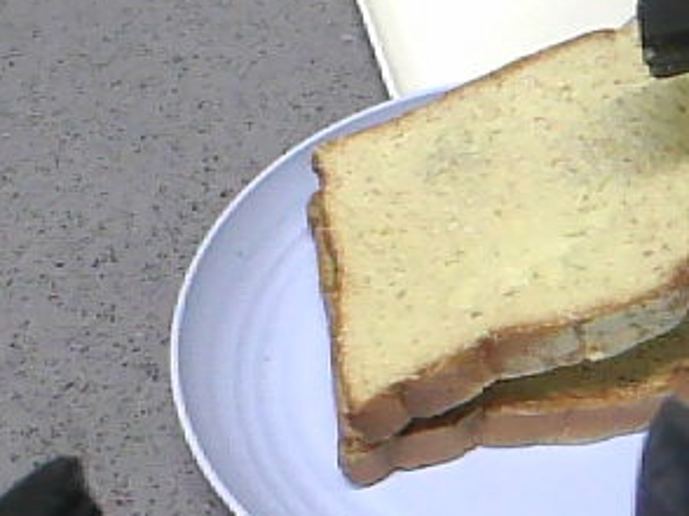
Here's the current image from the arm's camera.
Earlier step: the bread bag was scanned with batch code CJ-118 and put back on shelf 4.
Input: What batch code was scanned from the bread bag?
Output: CJ-118
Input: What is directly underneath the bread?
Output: A pale blue plate
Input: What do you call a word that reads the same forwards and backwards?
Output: A word that reads the same both ways is called a palindrome.
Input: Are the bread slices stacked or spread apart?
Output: The bread slices are stacked one on top of the other.
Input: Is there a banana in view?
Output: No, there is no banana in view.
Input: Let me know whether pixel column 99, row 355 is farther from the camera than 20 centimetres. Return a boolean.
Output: True
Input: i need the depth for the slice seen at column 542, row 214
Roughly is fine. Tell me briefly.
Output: Close to 33 centimetres.
